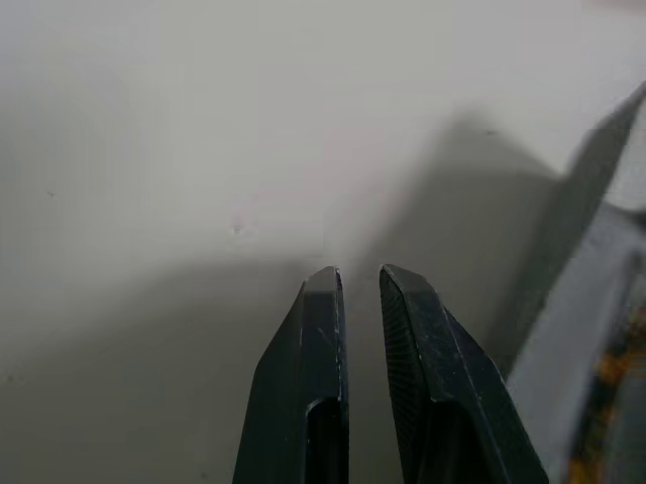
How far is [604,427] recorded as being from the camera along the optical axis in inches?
4.12

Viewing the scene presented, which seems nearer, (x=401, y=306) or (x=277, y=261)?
(x=401, y=306)

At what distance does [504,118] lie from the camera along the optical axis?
171mm

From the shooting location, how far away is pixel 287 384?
6.3 centimetres

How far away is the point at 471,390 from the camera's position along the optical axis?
0.060 m

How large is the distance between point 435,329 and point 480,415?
0.053ft

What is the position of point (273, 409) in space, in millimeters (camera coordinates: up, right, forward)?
(-25, -8, 60)

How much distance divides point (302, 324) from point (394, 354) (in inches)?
0.79

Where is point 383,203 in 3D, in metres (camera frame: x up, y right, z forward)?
(0.015, 0.022, 0.147)

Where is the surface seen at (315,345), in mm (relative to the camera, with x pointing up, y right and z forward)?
(-17, -1, 68)

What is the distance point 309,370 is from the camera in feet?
0.209

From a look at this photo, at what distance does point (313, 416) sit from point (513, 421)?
30mm

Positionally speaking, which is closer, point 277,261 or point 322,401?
point 322,401

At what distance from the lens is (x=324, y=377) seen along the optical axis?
63mm

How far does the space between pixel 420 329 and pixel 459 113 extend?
0.129 metres

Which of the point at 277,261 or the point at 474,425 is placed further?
the point at 277,261

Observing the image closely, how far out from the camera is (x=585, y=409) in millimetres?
105

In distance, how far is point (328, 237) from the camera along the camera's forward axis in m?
0.137

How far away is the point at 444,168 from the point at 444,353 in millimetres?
108

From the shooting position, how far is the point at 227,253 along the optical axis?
128 mm
